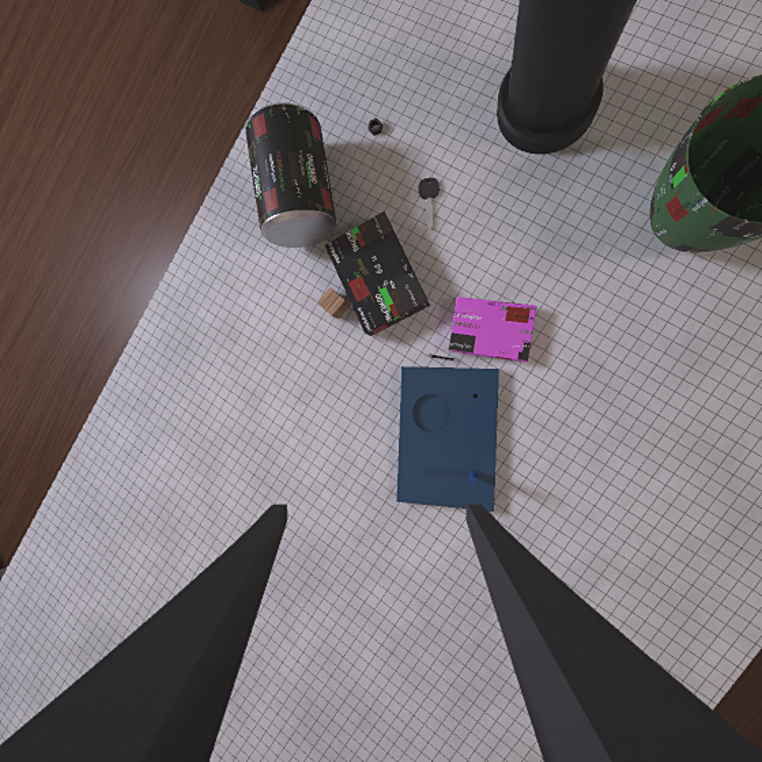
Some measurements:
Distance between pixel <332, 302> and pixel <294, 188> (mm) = 107
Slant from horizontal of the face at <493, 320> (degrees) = 0
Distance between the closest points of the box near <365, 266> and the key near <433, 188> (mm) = 31
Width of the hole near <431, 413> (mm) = 37
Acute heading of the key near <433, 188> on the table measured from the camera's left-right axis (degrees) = 89
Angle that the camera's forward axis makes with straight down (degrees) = 13
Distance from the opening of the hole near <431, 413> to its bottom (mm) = 4
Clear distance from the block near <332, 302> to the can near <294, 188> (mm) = 54
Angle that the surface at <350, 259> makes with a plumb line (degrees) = 90
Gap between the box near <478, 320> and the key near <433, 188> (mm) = 76
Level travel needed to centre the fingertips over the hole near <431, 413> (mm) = 21
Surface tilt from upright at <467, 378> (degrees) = 90
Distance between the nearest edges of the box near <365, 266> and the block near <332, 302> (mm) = 5
